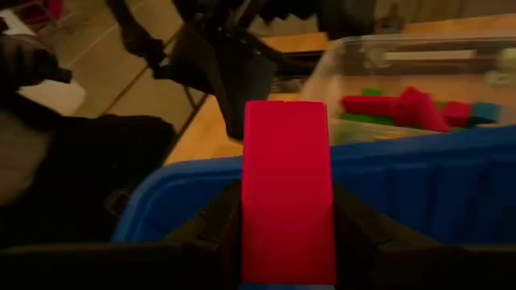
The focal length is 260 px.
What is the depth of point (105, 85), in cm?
244.3
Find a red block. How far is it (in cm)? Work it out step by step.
Pixel: (288, 189)
Opposite edges: (241, 192), (332, 192)
Span in pixels = 332 − 241 = 91 px
True span ≈ 3.0 cm
Depth = focal length × true span ÷ span in pixels = 260 × 3.0 ÷ 91 = 8.6 cm
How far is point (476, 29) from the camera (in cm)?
52.9
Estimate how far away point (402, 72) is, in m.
0.484
